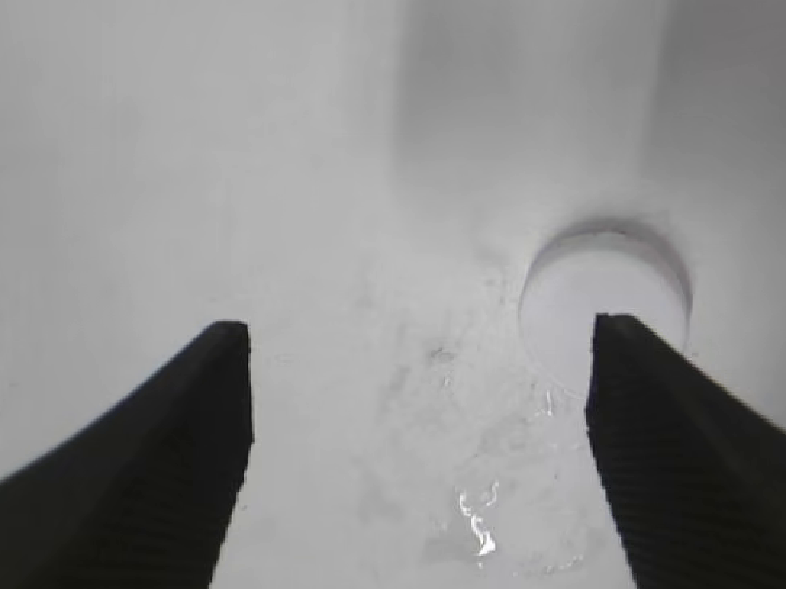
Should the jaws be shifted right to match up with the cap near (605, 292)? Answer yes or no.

Yes

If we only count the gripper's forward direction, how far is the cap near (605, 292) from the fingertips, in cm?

Roughly 5.2 cm.

